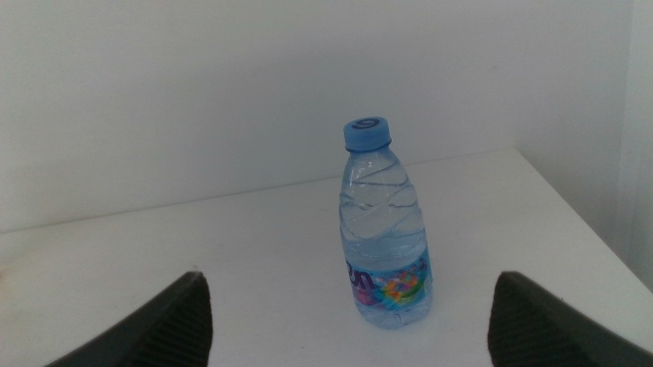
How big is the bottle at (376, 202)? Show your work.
Physical size: about 16.7 cm
Edge pixels: (360, 119), (401, 326)
Apparent size = sqrt((401 - 360)^2 + (326 - 119)^2) = 211 px
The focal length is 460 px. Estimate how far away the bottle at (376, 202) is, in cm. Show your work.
Distance = focal length * physical size / apparent size = 460 * 16.7 / 211 = 36.4 cm
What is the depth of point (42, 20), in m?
0.580
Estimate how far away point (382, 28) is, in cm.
57.2
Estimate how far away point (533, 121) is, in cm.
62.1
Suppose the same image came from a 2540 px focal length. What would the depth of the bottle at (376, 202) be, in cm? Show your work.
Distance = focal length * physical size / apparent size = 2540 * 16.7 / 211 = 201.0 cm
